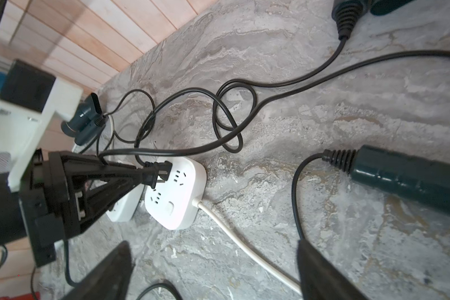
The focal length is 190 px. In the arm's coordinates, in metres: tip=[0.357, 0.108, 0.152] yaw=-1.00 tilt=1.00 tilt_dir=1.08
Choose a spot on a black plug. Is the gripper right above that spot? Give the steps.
Black plug: at (349, 8)
Spot straight below the gripper: (295, 236)
Error right in the picture ≈ 0.092 m
Error up in the picture ≈ 0.210 m
Picture right, in the arm's axes = (cos(yaw), sin(yaw)) = (cos(-1.00), sin(-1.00)) = (0.540, -0.841)
Picture up, in the arm's axes = (-sin(yaw), cos(yaw)) = (0.841, 0.540)
Move = error right × picture right + error up × picture up = 0.092 × (0.540, -0.841) + 0.210 × (0.841, 0.540) = (0.226, 0.036) m
New position = tip + move = (0.357, 0.108) + (0.226, 0.036) = (0.583, 0.144) m
Length of the move = √(0.226² + 0.036²) = 0.229 m
Lined up (within 0.02 m)? 0.229 ≥ 0.02, so no
